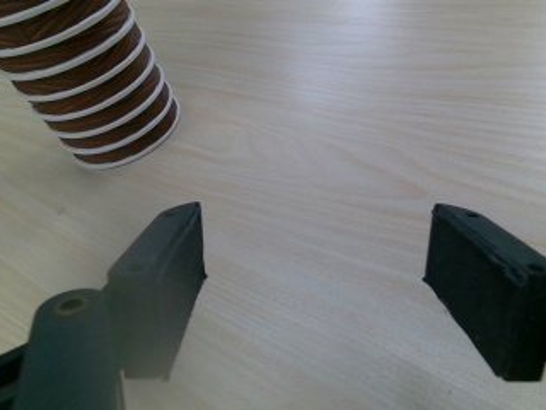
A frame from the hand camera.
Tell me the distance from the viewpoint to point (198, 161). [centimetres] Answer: The camera is 24.4 centimetres from point (198, 161).
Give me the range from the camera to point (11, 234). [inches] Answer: Around 9.4 inches.
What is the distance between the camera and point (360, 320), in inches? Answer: That's 6.1 inches.
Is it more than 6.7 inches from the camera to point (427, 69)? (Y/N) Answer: Y.
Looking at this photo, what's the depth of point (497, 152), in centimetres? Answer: About 19.4 centimetres.
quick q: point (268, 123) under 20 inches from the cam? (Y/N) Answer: Y.
